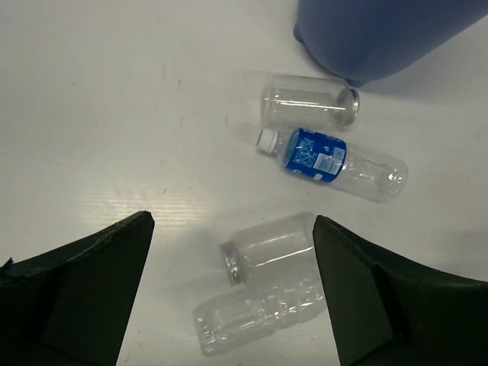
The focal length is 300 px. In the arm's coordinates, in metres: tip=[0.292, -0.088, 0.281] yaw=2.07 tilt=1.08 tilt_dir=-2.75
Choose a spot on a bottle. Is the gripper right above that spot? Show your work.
Bottle: at (356, 171)
Where the gripper would land: (200, 234)
Gap right in the picture ≈ 0.202 m
Gap up in the picture ≈ 0.086 m
Picture right, in the arm's axes = (cos(yaw), sin(yaw)) = (cos(2.07), sin(2.07)) = (-0.479, 0.878)
Picture up, in the arm's axes = (-sin(yaw), cos(yaw)) = (-0.878, -0.479)
Move = gap right * picture right + gap up * picture up = 0.202 * (-0.479, 0.878) + 0.086 * (-0.878, -0.479) = (-0.172, 0.136) m
New position = tip + move = (0.292, -0.088) + (-0.172, 0.136) = (0.120, 0.048) m
Distance to move = sqrt((-0.172)^2 + 0.136^2) = 0.219 m
Lined up (within 0.02 m)? 0.219 >= 0.02, so no
